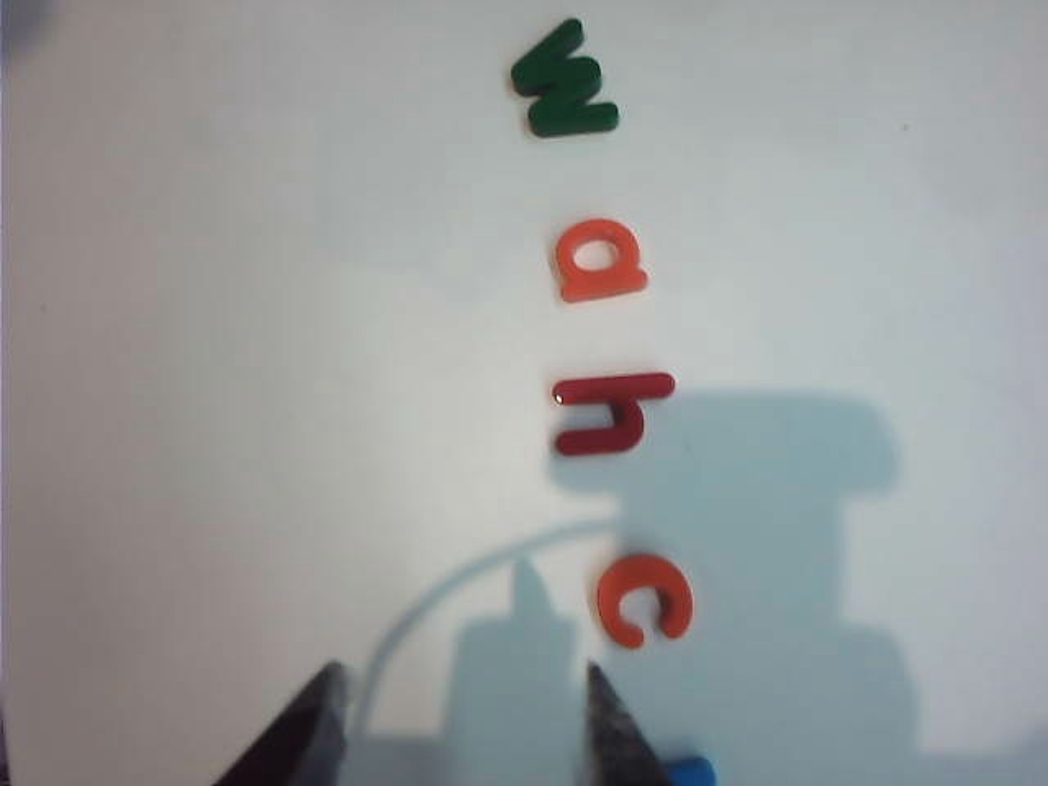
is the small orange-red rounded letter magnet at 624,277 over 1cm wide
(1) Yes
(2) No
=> (1) Yes
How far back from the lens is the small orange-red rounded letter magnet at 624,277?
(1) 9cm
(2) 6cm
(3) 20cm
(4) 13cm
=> (3) 20cm
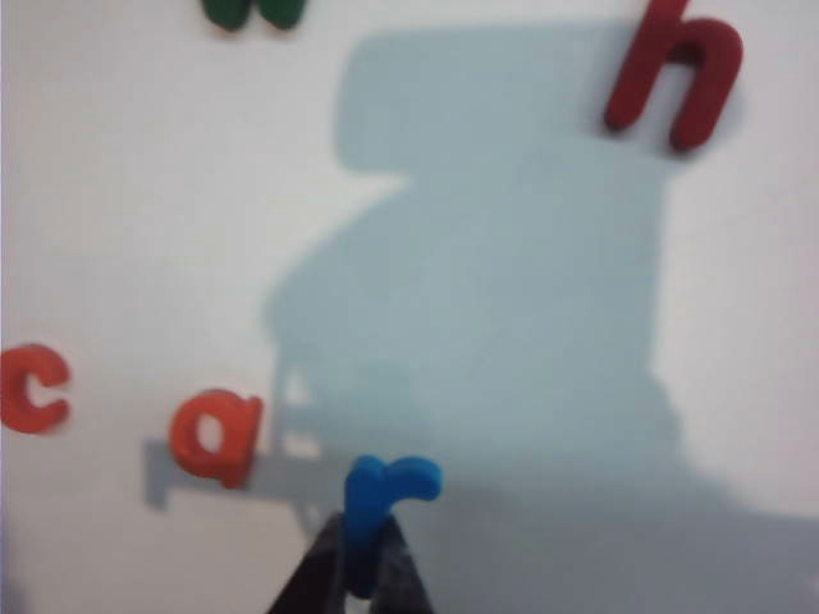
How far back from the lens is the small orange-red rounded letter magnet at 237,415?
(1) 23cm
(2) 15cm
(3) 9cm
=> (2) 15cm
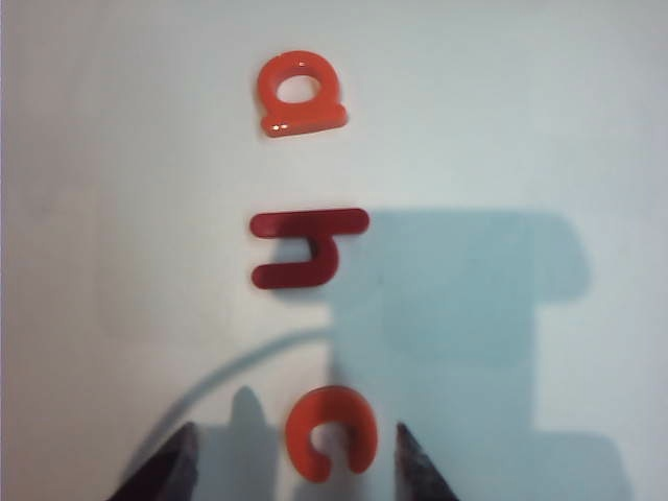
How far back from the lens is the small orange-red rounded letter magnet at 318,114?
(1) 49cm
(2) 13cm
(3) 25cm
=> (2) 13cm
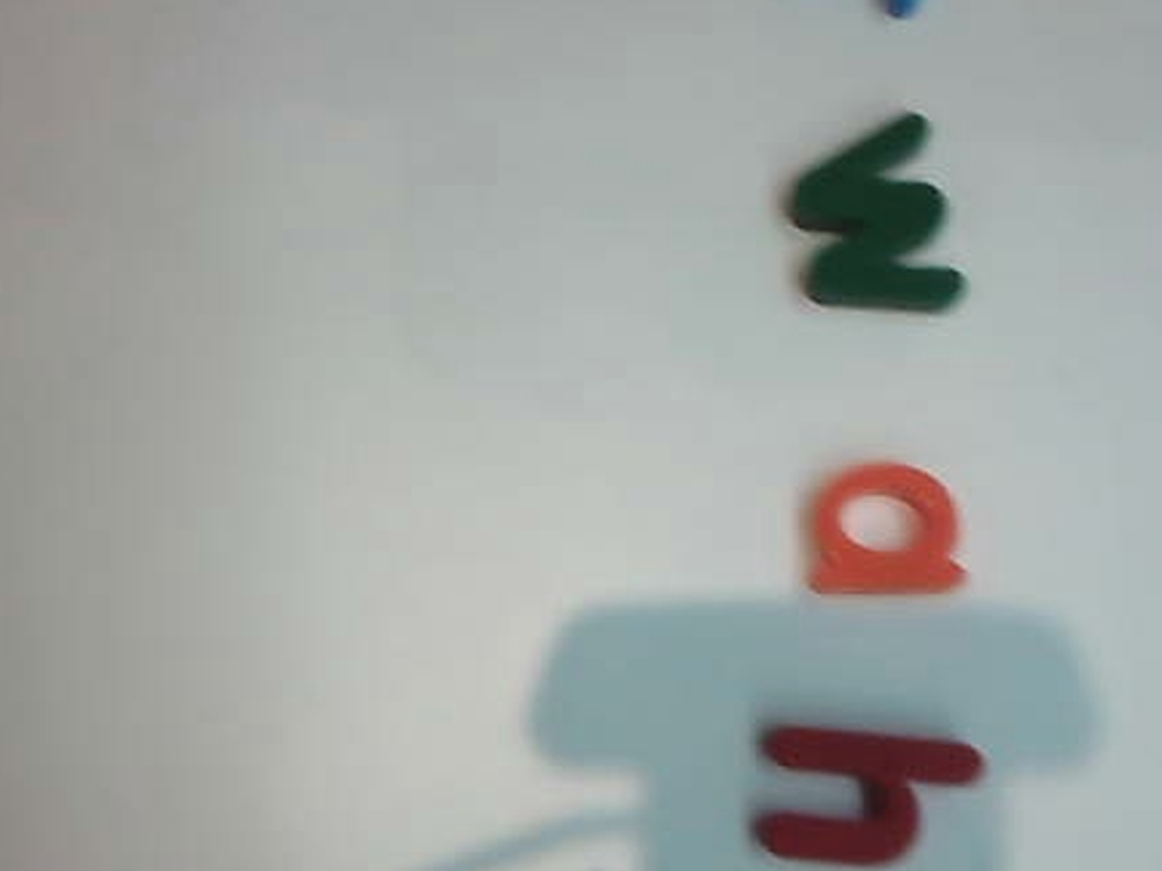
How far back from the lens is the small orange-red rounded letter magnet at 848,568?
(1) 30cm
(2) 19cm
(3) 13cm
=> (2) 19cm
